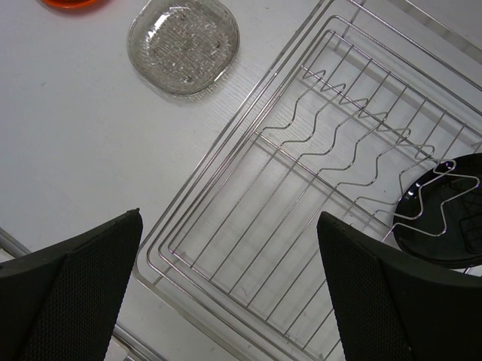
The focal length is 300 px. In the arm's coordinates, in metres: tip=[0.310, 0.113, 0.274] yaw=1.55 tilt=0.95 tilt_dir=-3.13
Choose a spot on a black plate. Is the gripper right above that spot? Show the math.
Black plate: pixel (457, 248)
Where the gripper would land: (243, 208)
Offset right in the image: about 0.223 m
Offset up in the image: about -0.036 m
Image right, in the arm's axes = (cos(yaw), sin(yaw)) = (cos(1.55), sin(1.55)) = (0.021, 1.000)
Image up, in the arm's axes = (-sin(yaw), cos(yaw)) = (-1.000, 0.021)
Move = offset right * image right + offset up * image up = 0.223 * (0.021, 1.000) + (-0.036) * (-1.000, 0.021) = (0.041, 0.222) m
New position = tip + move = (0.310, 0.113) + (0.041, 0.222) = (0.351, 0.335) m
Distance to move = sqrt(0.041^2 + 0.222^2) = 0.226 m
Lined up (within 0.02 m)? 0.226 >= 0.02, so no
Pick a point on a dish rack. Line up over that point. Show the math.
Dish rack: pixel (345, 120)
Where the gripper would land: (243, 208)
Offset right in the image: about 0.140 m
Offset up in the image: about 0.123 m
Image right, in the arm's axes = (cos(yaw), sin(yaw)) = (cos(1.55), sin(1.55)) = (0.021, 1.000)
Image up, in the arm's axes = (-sin(yaw), cos(yaw)) = (-1.000, 0.021)
Move = offset right * image right + offset up * image up = 0.140 * (0.021, 1.000) + 0.123 * (-1.000, 0.021) = (-0.120, 0.143) m
New position = tip + move = (0.310, 0.113) + (-0.120, 0.143) = (0.190, 0.256) m
Distance to move = sqrt((-0.120)^2 + 0.143^2) = 0.187 m
Lined up before moving (within 0.02 m)? 0.187 >= 0.02, so no
